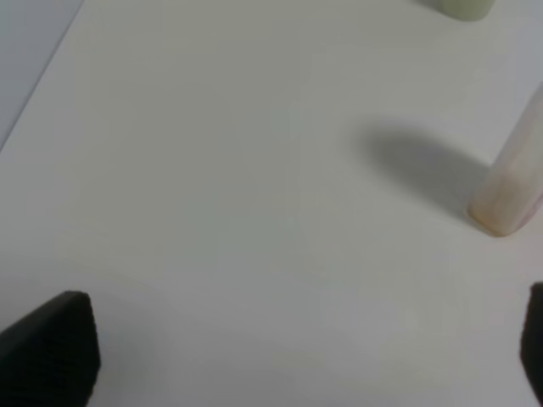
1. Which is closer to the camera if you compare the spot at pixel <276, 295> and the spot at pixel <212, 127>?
the spot at pixel <276, 295>
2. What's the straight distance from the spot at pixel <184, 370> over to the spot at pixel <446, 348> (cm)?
around 15.7 cm
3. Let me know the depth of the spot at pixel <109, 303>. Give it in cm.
around 32.9 cm
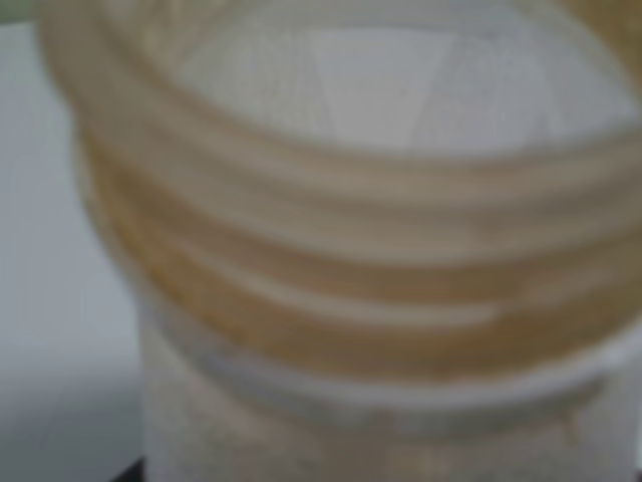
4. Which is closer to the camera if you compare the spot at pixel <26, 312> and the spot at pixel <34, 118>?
the spot at pixel <26, 312>
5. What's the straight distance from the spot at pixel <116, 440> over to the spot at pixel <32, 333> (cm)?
around 3.2 cm
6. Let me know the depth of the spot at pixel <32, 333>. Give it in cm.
around 13.3 cm
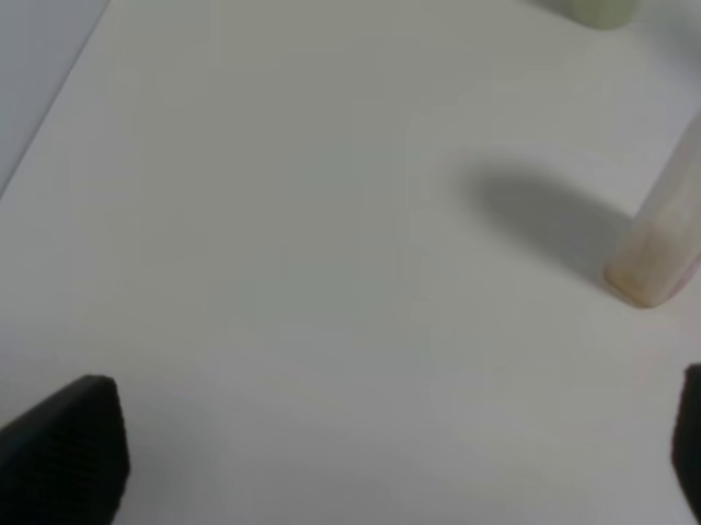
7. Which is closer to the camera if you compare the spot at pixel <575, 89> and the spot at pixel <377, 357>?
the spot at pixel <377, 357>
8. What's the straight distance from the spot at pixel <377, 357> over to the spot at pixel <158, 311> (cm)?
around 12.1 cm
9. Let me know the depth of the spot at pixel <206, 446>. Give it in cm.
around 31.3 cm
